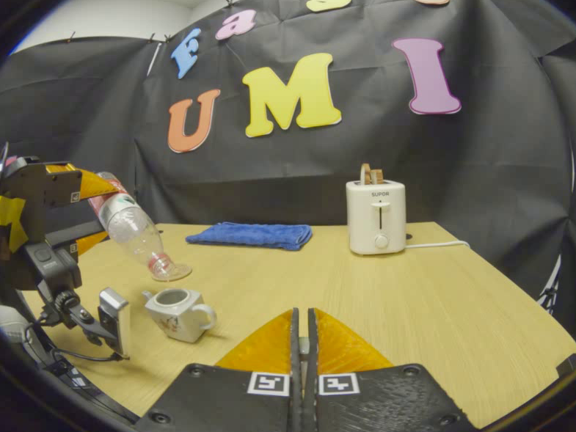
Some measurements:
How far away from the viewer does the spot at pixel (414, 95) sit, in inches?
19.6
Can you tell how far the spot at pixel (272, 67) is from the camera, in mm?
717
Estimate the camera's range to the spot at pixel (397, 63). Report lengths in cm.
49.2
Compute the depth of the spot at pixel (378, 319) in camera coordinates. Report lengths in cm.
25.1
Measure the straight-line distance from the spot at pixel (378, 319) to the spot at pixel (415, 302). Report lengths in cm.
6.7
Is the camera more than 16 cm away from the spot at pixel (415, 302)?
yes
